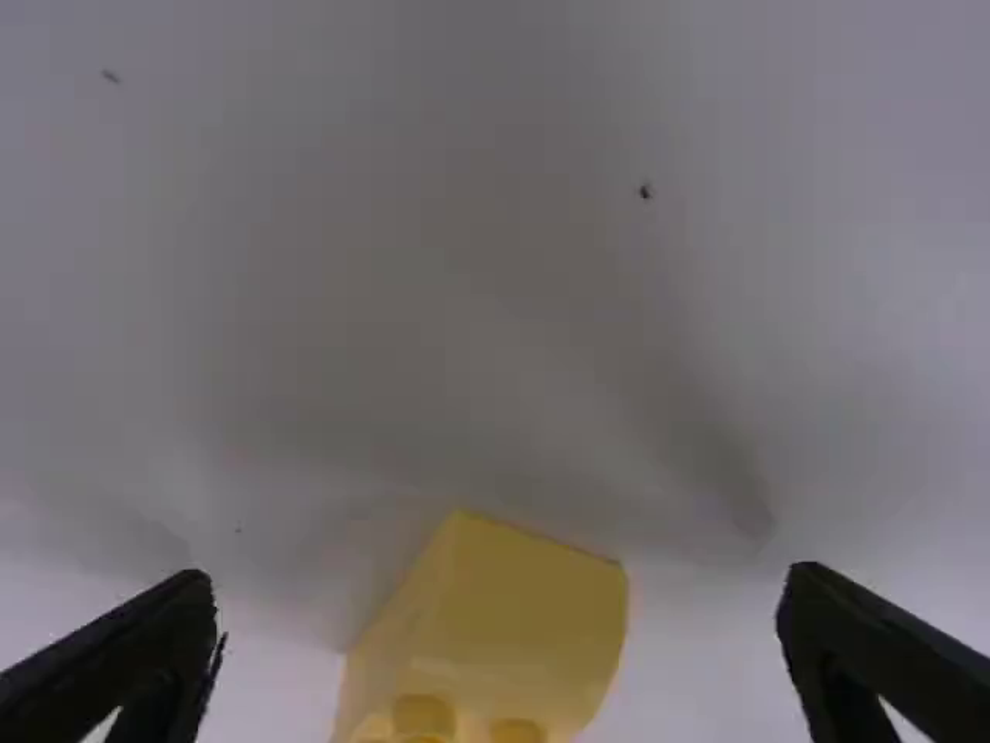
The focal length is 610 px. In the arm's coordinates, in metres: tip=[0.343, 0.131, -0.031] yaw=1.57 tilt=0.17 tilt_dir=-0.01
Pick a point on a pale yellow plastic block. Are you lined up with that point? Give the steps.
Pale yellow plastic block: at (497, 643)
Going straight down, the gripper lands at: (501, 601)
Offset right in the image ≈ -0.001 m
Offset up in the image ≈ 0.000 m
Image right, in the arm's axes = (cos(yaw), sin(yaw)) = (cos(1.57), sin(1.57)) = (0.001, 1.000)
Image up, in the arm's axes = (-sin(yaw), cos(yaw)) = (-1.000, 0.001)
Move = offset right × image right + offset up × image up = -0.001 × (0.001, 1.000) + 0.000 × (-1.000, 0.001) = (0.000, -0.001) m
Goal = tip + move = (0.343, 0.131) + (0.000, -0.001) = (0.343, 0.130) m
Distance to move = √(0.000² + (-0.001)²) = 0.001 m
Lined up (within 0.02 m)? 0.001 < 0.02, so yes
